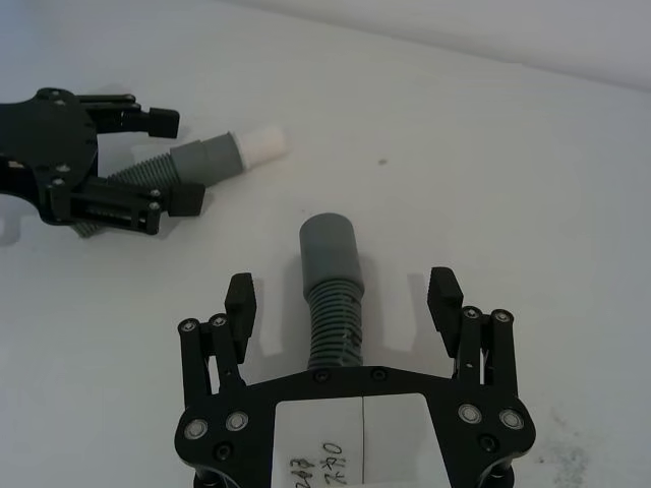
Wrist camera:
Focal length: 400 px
further back: the surface at (579, 187) or the surface at (376, 441): the surface at (579, 187)
estimated depth of the surface at (135, 117): 10 in
measured depth of the surface at (156, 468): 7 in
depth to the surface at (183, 203): 9 in
the surface at (406, 403) camera depth: 4 in
the surface at (341, 116) depth estimate: 12 in
